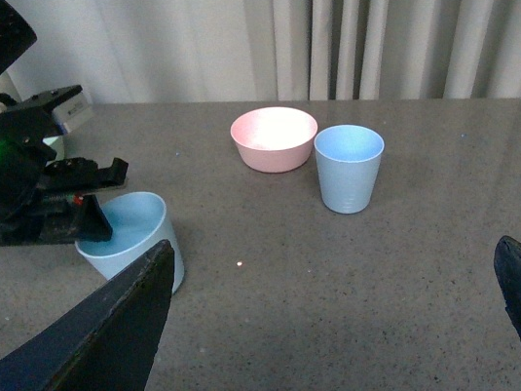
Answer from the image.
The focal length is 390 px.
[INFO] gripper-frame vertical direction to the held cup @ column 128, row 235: Down
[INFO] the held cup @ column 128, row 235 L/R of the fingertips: Left
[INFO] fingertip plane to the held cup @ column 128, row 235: 0.200 m
